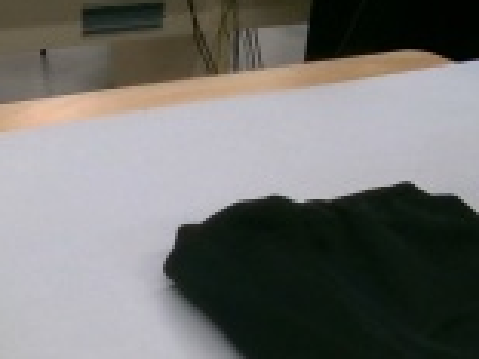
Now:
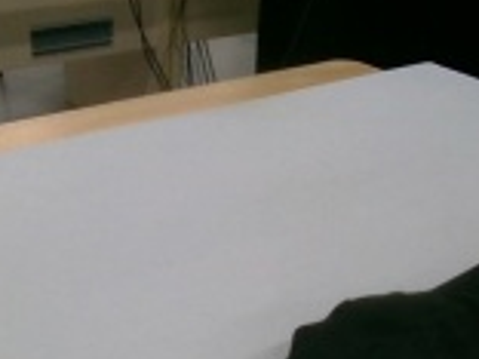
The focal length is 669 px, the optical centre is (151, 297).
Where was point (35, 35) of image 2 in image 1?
[86, 13]
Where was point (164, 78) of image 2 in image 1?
[212, 63]
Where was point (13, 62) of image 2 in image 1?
[59, 41]
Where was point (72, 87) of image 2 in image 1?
[115, 69]
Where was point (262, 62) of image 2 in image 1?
[312, 52]
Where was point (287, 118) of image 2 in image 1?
[366, 103]
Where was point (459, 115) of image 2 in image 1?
out of view
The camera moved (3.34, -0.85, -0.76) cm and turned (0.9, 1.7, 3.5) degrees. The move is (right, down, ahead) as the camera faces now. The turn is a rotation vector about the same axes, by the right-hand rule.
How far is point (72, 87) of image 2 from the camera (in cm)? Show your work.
In image 1: (115, 69)
Lens distortion: small
With the camera's turn undone = (115, 69) rotated by (-0.9, -1.7, -3.5) degrees = (82, 83)
Disparity in x = 82 − 72 = 10 px
Pixels from centre = 82 − 151 = -69 px
Depth = (focal length × move right − pixels from centre × move ahead) ÷ disparity = (669 × 3.34 − (-69) × (-0.76)) ÷ 10 = (2234.46 − 52.44) ÷ 10 = 2182.02 ÷ 10 = 218.2 cm
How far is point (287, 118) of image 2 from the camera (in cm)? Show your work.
In image 1: (366, 103)
Lens distortion: small
With the camera's turn undone = (366, 103) rotated by (-0.9, -1.7, -3.5) degrees = (332, 104)
Disparity in x = 332 − 287 = 45 px
Pixels from centre = 332 − 151 = 181 px
Depth = (focal length × move right − pixels from centre × move ahead) ÷ disparity = (669 × 3.34 − 181 × (-0.76)) ÷ 45 = (2234.46 − (-137.56)) ÷ 45 = 2372.02 ÷ 45 = 52.7 cm
